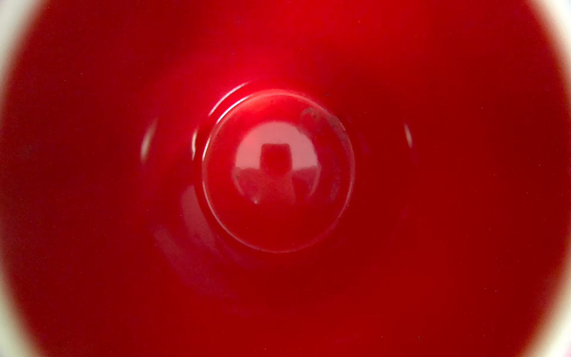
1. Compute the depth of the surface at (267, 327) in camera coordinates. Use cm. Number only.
6.5
